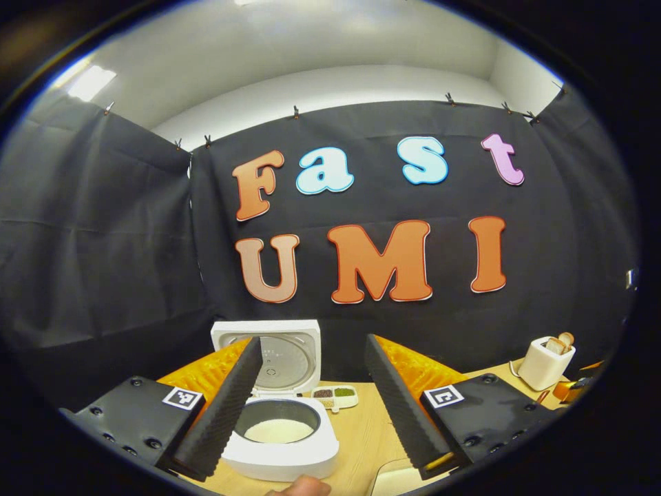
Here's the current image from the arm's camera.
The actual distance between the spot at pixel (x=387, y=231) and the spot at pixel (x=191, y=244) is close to 90.9 cm.
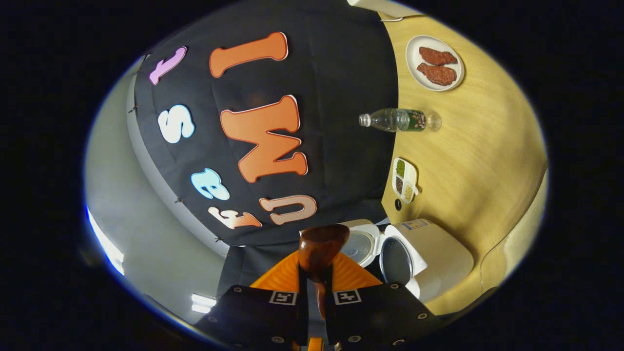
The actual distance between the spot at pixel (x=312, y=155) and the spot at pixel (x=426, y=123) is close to 43.8 cm.
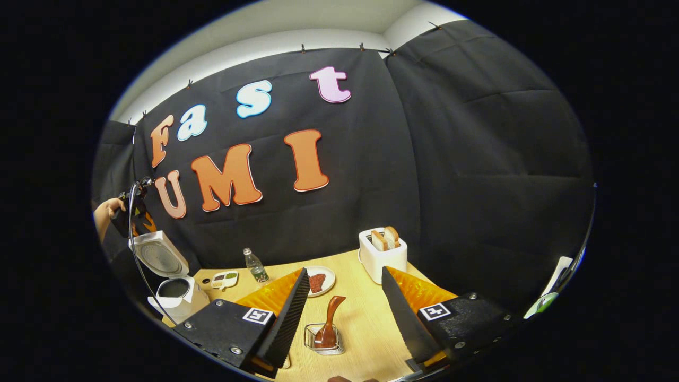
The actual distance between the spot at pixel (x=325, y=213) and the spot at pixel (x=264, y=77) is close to 88.0 cm.
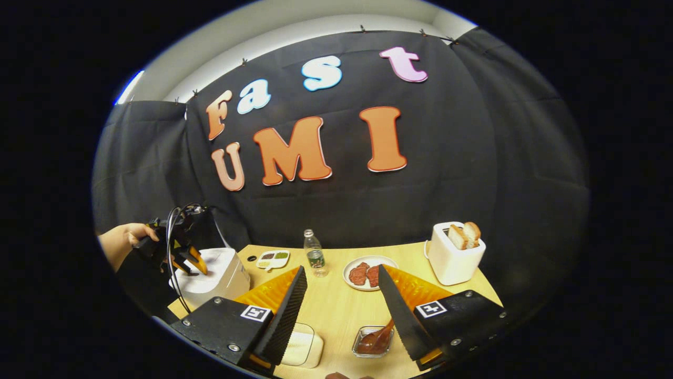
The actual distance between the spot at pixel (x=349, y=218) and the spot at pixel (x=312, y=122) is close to 50.6 cm.
